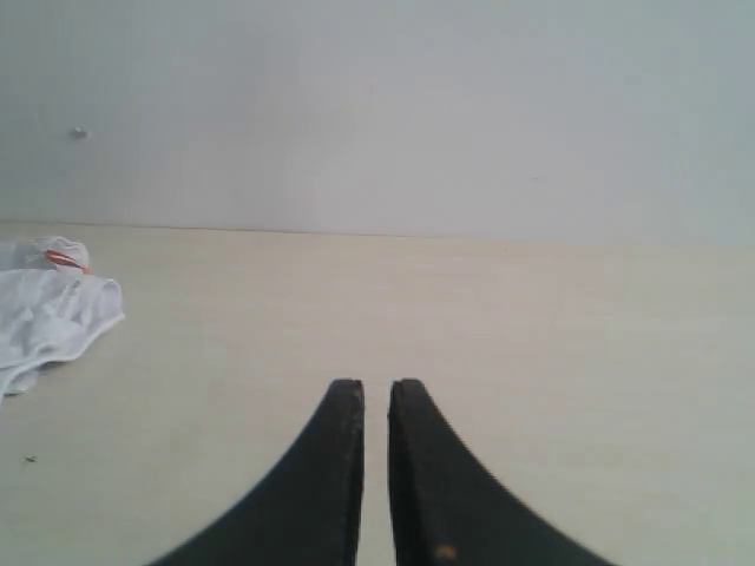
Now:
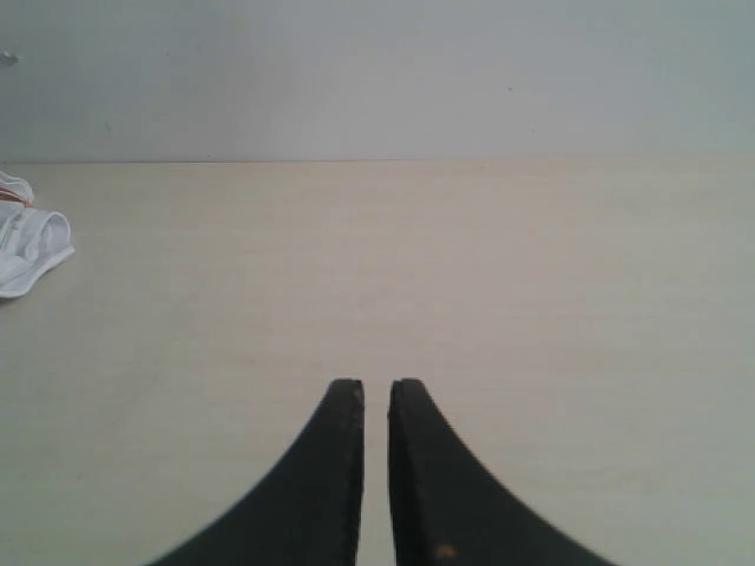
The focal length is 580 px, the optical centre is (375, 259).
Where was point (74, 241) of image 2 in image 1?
[125, 307]
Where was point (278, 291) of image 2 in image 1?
[309, 369]
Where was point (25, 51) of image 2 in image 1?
[93, 127]
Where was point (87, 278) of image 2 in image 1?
[135, 345]
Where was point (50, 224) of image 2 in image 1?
[104, 291]
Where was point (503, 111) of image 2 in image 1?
[528, 202]
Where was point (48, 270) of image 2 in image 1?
[100, 335]
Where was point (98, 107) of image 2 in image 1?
[154, 179]
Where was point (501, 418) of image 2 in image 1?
hidden
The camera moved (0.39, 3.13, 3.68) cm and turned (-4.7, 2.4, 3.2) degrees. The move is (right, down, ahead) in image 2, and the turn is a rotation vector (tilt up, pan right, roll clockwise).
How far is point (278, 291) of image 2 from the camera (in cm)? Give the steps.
In image 1: (309, 369)
Lens distortion: small
Corrected for the turn = (309, 369) rotated by (4.7, -2.4, -3.2) degrees = (290, 325)
Disparity in y = 325 − 291 = 34 px
Pixels from centre = 325 − 259 = 66 px
Depth = (focal length × move down − pixels from centre × move ahead) / disparity = (580 × 3.13 − 66 × 3.68) / 34 = (1815.4 − 242.88) / 34 = 1572.52 / 34 = 46.3 cm
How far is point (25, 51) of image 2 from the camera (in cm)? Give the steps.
In image 1: (93, 127)
Lens distortion: small
Corrected for the turn = (93, 127) rotated by (4.7, -2.4, -3.2) degrees = (47, 90)
Disparity in y = 90 − 51 = 39 px
Pixels from centre = 90 − 259 = -169 px
Depth = (focal length × move down − pixels from centre × move ahead) / disparity = (580 × 3.13 − (-169) × 3.68) / 39 = (1815.4 − (-621.92)) / 39 = 2437.32 / 39 = 62.5 cm
